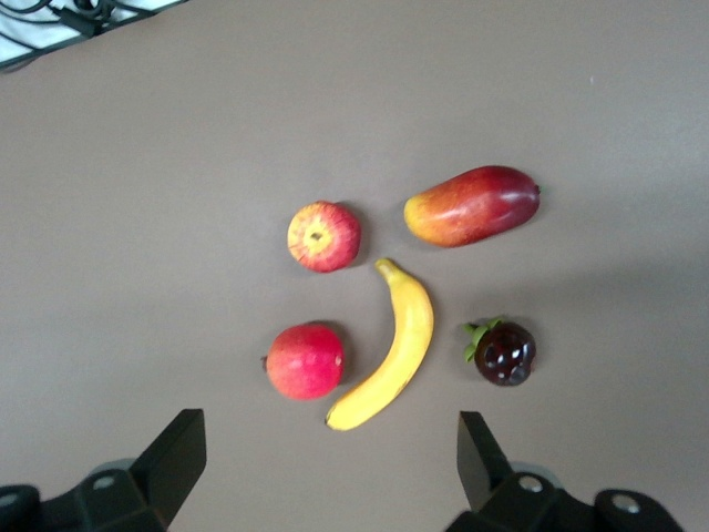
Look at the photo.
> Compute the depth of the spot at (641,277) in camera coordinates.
40.7 cm
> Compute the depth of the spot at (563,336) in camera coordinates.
42.8 cm
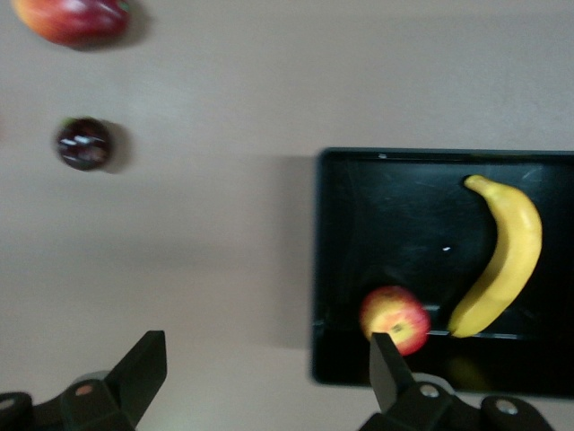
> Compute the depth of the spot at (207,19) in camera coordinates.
39.1 cm
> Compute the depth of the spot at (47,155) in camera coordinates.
43.8 cm
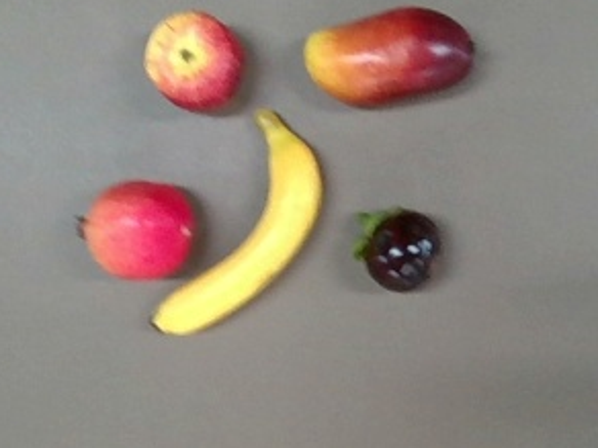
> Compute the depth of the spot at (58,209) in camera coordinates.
65.0 cm
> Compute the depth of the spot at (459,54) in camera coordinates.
57.3 cm
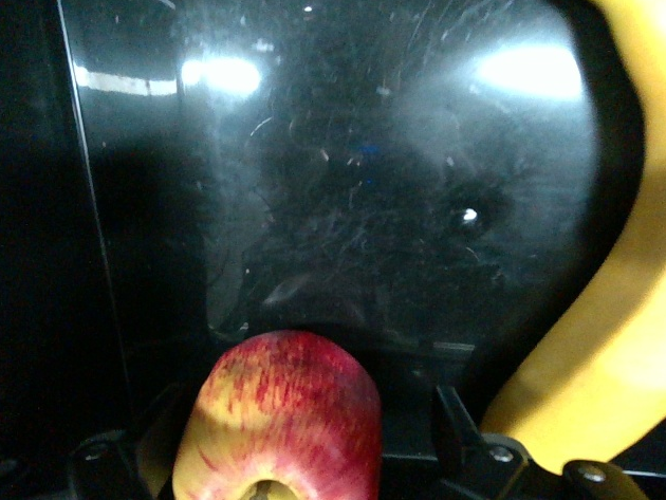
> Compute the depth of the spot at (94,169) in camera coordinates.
16.5 cm
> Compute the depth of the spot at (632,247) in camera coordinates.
13.0 cm
